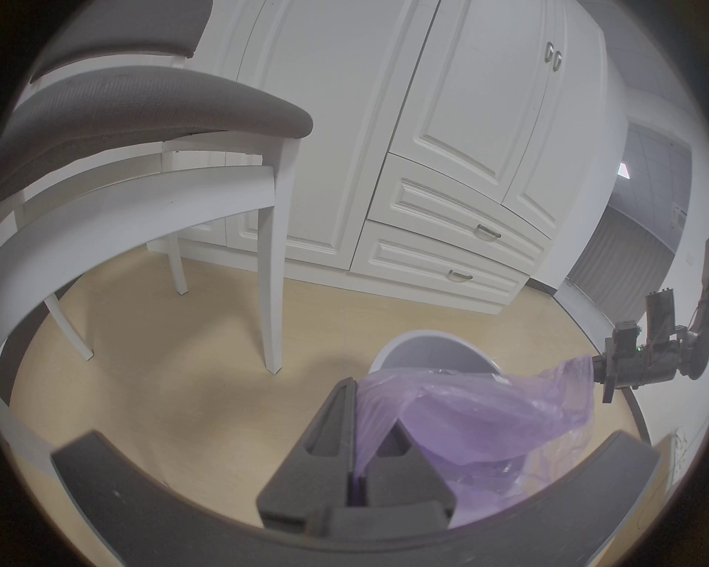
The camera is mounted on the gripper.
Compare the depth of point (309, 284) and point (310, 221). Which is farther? Probably point (309, 284).
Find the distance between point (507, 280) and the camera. Estimated at 0.681 m.
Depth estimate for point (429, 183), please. Close to 0.454 m.
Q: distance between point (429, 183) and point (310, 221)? Best guess: 0.339 m.
